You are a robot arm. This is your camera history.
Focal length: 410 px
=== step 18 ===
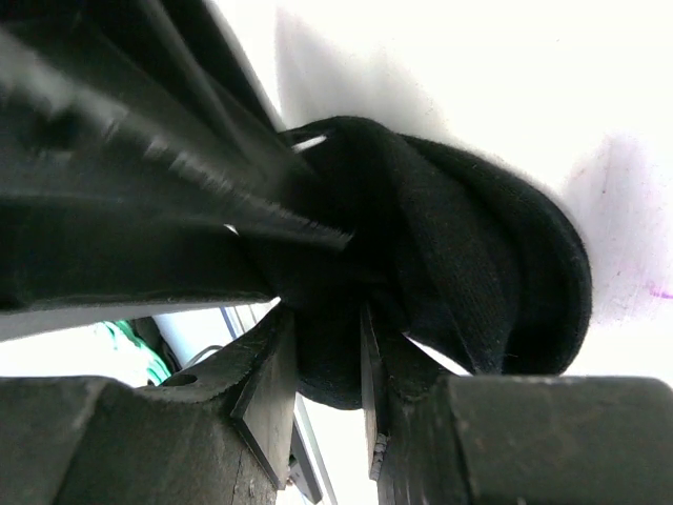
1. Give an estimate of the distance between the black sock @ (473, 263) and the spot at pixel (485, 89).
Roughly 4.0 cm.
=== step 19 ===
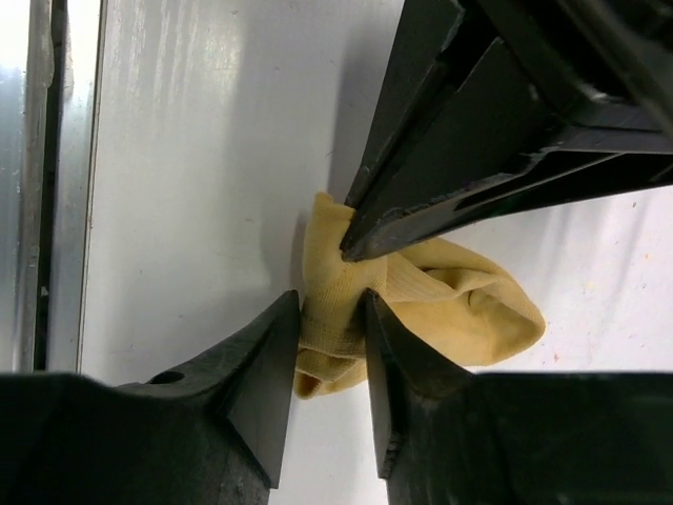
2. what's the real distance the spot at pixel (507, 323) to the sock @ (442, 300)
Roughly 4.0 cm.
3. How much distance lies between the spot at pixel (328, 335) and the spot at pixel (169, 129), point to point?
Roughly 8.5 cm.
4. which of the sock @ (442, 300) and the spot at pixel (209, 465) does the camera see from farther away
The sock @ (442, 300).
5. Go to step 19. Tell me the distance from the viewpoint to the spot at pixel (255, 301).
Roughly 15.9 cm.
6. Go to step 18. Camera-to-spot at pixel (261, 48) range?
Roughly 14.4 cm.
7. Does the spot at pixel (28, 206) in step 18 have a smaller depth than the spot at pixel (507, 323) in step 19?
Yep.
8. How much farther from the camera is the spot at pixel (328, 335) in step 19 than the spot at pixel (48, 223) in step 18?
5.6 cm.
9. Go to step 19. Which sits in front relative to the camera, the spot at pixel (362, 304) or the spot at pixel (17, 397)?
The spot at pixel (17, 397).
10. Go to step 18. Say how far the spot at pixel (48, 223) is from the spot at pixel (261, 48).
Roughly 9.3 cm.
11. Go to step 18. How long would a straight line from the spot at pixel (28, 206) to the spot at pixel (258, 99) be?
Roughly 5.7 cm.
